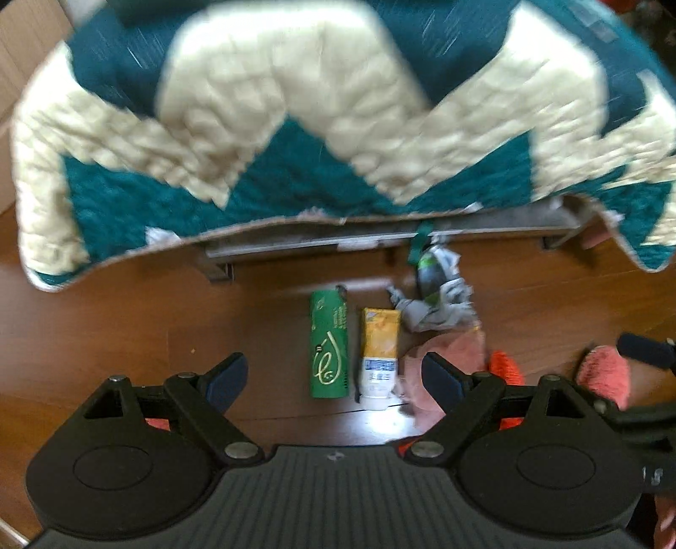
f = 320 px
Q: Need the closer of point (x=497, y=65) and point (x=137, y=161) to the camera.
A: Point (x=497, y=65) is closer.
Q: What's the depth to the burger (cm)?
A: I can't tell, because I don't see any burger.
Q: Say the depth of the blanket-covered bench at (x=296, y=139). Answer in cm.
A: About 15.6 cm.
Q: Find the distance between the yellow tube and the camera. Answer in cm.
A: Roughly 39.0 cm.
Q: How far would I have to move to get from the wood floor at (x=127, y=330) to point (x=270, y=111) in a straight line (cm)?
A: It comes to 45.7 cm.
